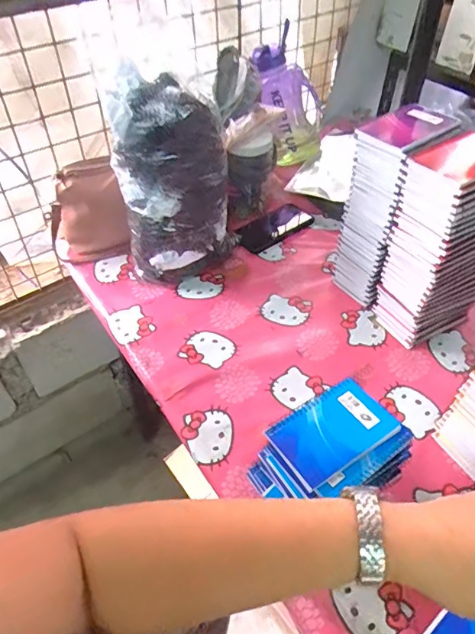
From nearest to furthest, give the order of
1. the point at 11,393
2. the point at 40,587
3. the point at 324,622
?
the point at 40,587
the point at 324,622
the point at 11,393

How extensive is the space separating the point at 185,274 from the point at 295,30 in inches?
26.19

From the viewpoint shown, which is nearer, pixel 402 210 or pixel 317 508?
pixel 317 508

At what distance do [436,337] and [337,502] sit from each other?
1.663 ft

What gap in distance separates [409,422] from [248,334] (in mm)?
272

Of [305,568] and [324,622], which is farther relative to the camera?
[324,622]

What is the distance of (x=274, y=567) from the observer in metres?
0.29

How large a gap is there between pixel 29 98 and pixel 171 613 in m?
0.83

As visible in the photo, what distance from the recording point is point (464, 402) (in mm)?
566

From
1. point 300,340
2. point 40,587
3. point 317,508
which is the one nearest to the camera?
point 40,587

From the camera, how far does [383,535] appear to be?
0.963 ft

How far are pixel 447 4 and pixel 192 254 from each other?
0.83 m

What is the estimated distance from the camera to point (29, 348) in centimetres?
102.7

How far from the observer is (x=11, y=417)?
1110 millimetres

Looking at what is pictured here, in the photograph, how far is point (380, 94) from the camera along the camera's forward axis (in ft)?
4.20

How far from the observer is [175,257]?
31.31 inches

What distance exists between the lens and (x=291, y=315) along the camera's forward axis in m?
0.80

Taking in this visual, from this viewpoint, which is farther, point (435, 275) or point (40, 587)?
point (435, 275)

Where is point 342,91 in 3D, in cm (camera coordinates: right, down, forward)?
(27.5, -59.1, 124.3)

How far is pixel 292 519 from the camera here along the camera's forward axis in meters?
0.31

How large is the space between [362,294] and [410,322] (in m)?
0.11

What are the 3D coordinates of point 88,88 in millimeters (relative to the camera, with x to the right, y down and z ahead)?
(-265, -406, 845)

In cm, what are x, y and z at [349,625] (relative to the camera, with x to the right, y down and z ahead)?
(11.6, 32.0, 49.3)
